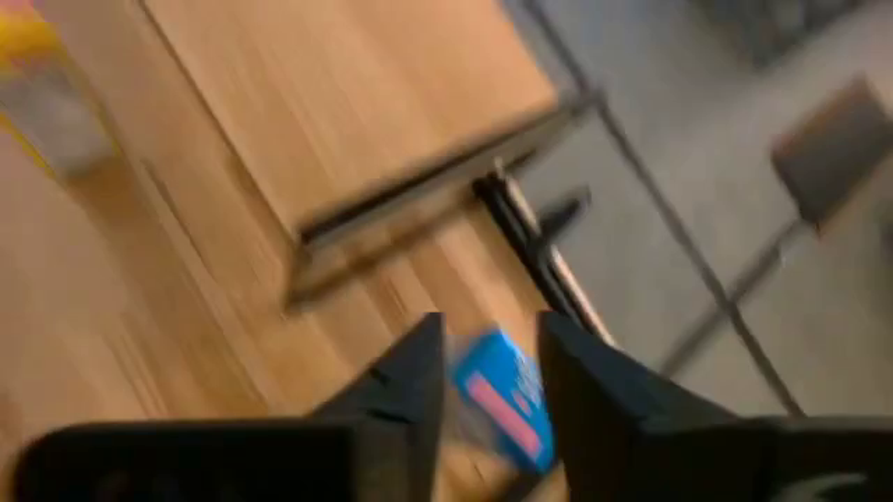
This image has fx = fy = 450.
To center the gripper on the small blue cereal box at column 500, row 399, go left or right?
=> Hmm, right.
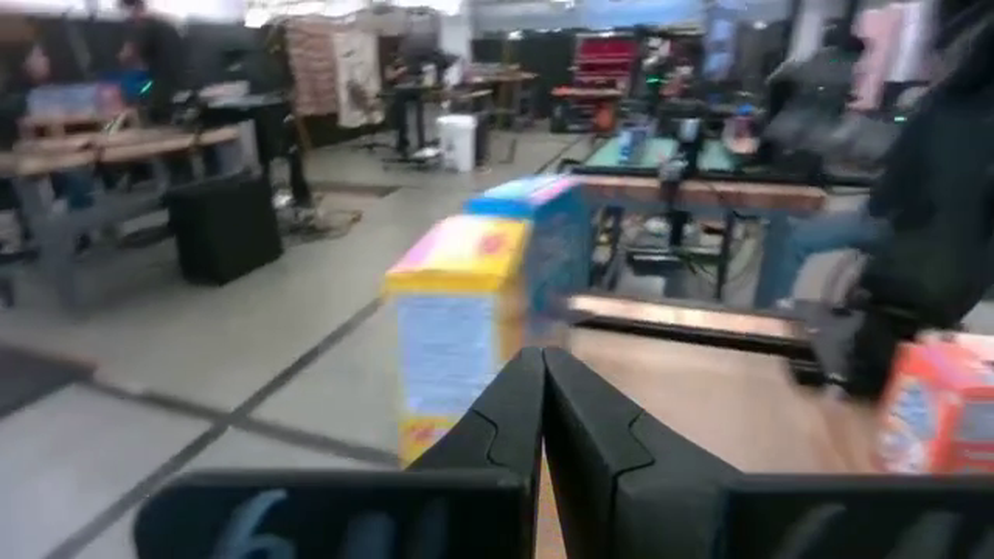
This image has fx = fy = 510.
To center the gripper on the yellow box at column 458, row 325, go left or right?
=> Hmm, left.
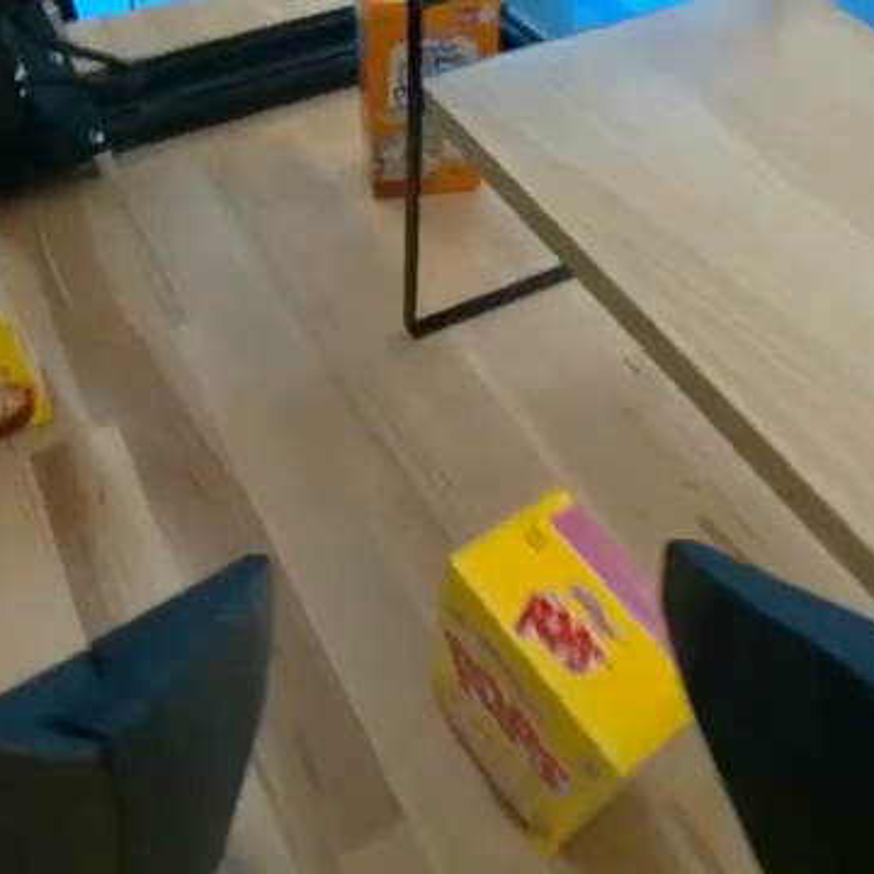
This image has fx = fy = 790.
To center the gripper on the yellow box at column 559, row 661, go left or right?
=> Hmm, right.
